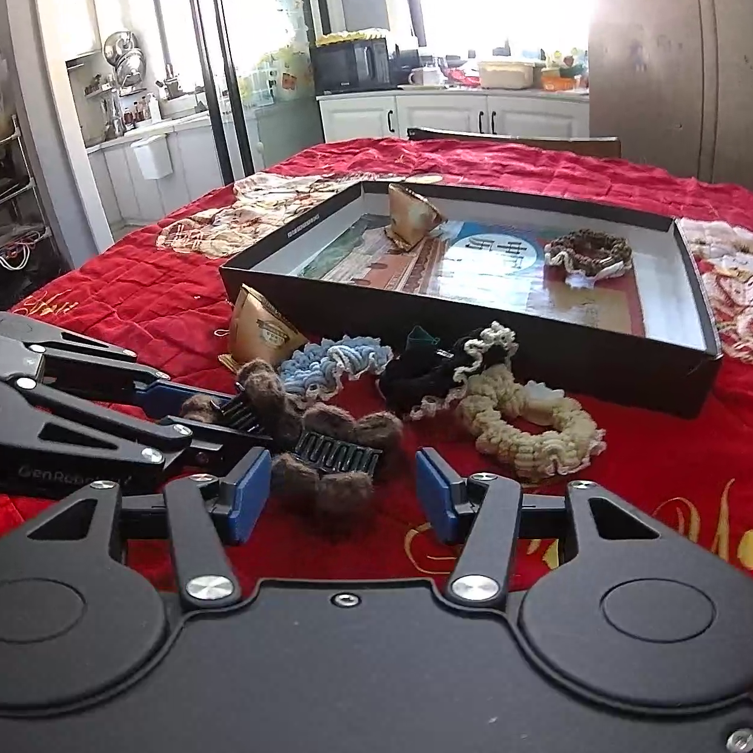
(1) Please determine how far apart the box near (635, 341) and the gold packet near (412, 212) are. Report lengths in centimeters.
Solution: approximately 23.1 cm
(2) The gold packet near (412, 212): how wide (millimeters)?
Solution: approximately 44 mm
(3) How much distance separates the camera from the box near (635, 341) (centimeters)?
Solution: approximately 18.5 cm
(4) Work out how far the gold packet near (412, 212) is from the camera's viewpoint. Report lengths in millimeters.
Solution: approximately 370 mm
